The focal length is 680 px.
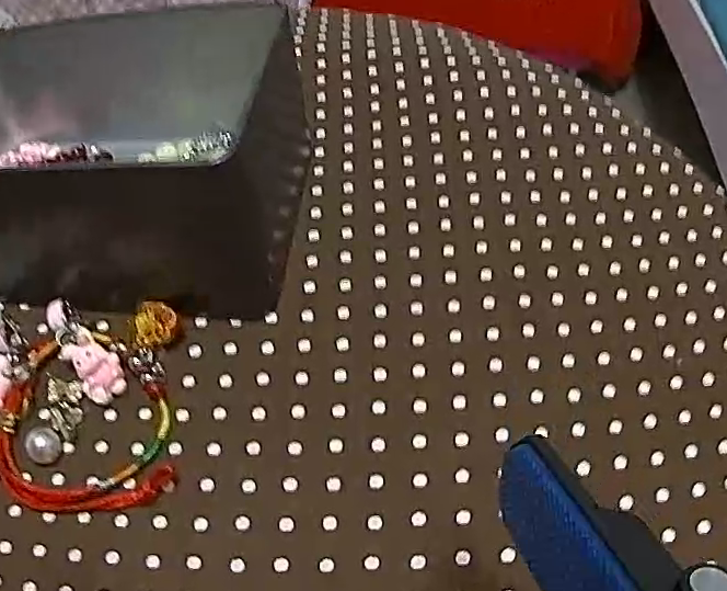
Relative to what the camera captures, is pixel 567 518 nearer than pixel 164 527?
Yes

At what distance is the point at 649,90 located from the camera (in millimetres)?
1434

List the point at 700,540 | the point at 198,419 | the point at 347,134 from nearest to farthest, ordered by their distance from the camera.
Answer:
the point at 700,540
the point at 198,419
the point at 347,134

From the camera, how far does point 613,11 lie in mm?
1264

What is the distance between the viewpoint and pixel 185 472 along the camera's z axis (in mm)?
189

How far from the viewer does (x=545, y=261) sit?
232mm

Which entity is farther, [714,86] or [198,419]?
[714,86]

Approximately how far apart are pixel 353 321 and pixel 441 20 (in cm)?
127.4

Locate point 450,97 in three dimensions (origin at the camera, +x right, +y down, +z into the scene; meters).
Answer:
(0.041, -0.087, 0.292)

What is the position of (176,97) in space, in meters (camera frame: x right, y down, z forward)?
(-0.075, -0.082, 0.263)

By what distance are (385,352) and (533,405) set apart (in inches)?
1.94

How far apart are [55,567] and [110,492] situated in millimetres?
28

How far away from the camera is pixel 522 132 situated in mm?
274

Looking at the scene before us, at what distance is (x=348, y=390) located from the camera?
0.20 meters

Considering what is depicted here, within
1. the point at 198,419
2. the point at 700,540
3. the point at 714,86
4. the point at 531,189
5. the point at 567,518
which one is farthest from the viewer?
the point at 714,86

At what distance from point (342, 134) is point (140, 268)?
115 millimetres

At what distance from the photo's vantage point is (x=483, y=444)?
0.625 feet

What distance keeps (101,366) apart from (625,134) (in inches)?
9.07

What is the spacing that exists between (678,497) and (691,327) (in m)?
0.06

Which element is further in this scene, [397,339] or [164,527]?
[397,339]

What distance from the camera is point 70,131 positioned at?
0.922 ft

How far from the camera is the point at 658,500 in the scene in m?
0.18

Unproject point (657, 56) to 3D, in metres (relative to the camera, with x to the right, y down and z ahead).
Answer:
(0.756, -0.565, 1.501)
